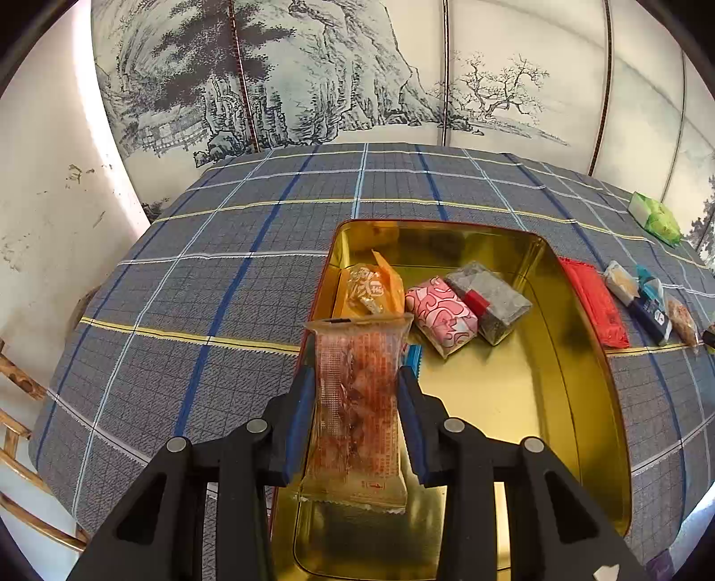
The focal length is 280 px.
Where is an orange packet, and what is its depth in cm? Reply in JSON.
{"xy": [367, 291], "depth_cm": 18.1}
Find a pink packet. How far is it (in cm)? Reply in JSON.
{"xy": [440, 315], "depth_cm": 17.3}
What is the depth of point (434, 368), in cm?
17.6
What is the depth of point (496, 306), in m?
0.173
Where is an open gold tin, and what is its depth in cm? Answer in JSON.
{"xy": [576, 357], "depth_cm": 14.5}
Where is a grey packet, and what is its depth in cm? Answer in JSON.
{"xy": [489, 301], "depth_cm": 17.6}
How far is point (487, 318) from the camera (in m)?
0.174
